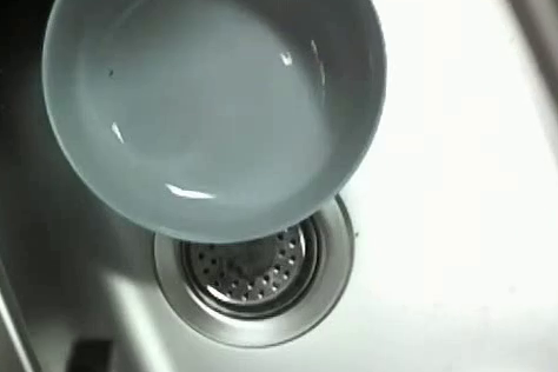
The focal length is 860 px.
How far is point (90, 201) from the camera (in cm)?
50.4
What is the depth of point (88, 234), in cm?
50.5
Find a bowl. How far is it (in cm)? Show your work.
Pixel: (214, 66)
Edges: (41, 68), (385, 68)
Apparent size = 385 − 41 = 344 px
Real size ≈ 18.0 cm
Depth = focal length × real size ÷ apparent size = 860 × 18.0 ÷ 344 = 45.0 cm
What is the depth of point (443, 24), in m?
0.498
